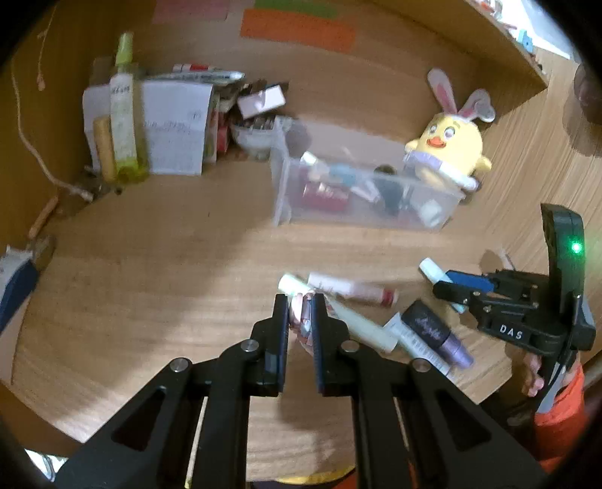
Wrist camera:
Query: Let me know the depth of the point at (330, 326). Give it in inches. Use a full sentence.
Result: In this image, the depth of the point at (330, 326) is roughly 3.5 inches.
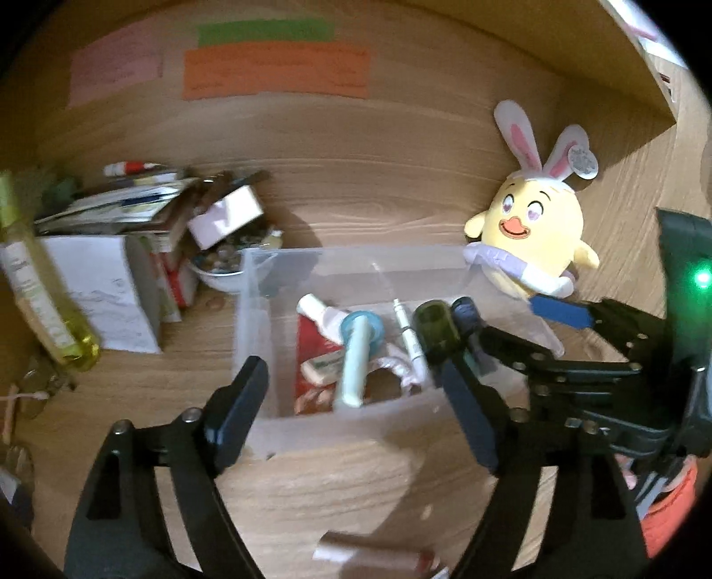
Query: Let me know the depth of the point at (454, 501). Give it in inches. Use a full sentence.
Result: In this image, the depth of the point at (454, 501) is roughly 6.0 inches.
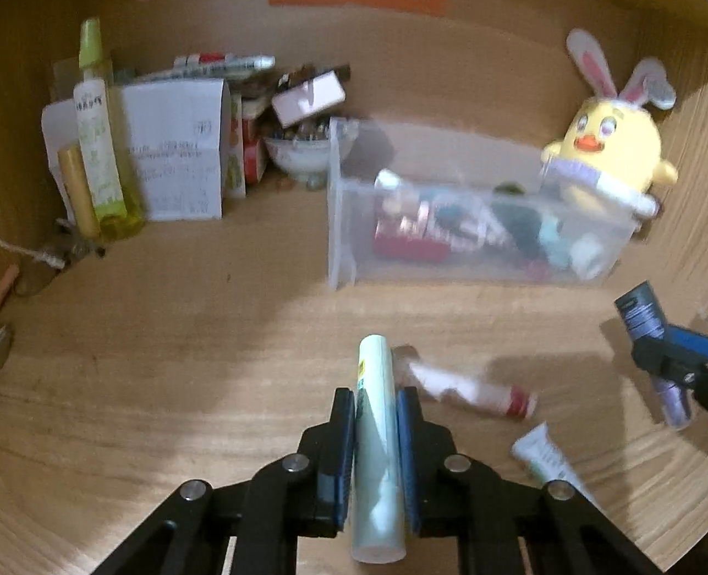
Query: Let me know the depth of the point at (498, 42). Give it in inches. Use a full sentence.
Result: In this image, the depth of the point at (498, 42) is roughly 12.8 inches.
